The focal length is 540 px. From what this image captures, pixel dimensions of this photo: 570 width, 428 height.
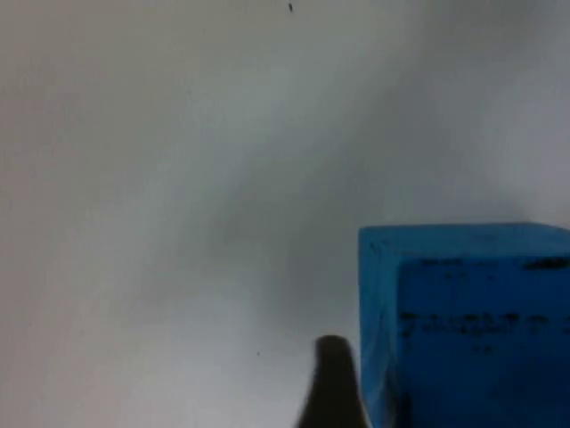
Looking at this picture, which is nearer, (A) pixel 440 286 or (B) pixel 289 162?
(A) pixel 440 286

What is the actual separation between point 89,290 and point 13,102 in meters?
0.055

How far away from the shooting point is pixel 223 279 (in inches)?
6.06

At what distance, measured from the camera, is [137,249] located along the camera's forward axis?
0.153 meters

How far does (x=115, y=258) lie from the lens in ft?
0.500

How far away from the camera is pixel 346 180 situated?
15.1 cm

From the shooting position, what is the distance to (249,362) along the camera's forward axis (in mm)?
157

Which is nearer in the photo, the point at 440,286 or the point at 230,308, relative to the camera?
the point at 440,286

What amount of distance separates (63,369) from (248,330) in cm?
5.4

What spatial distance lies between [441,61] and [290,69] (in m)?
0.041

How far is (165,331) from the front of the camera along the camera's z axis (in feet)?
0.511

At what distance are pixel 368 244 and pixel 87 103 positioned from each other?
3.31 inches

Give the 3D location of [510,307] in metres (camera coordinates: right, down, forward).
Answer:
(0.044, 0.015, 0.105)

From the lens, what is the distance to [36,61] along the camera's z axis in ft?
0.479

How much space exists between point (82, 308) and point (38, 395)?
2.9cm

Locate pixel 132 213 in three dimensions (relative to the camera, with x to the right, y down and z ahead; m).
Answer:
(-0.042, -0.004, 0.152)

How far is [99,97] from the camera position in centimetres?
14.7

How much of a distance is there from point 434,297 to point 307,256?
53mm

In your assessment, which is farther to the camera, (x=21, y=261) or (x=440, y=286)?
(x=21, y=261)

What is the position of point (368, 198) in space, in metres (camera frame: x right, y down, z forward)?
(0.024, -0.009, 0.151)

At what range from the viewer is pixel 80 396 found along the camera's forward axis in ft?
0.517
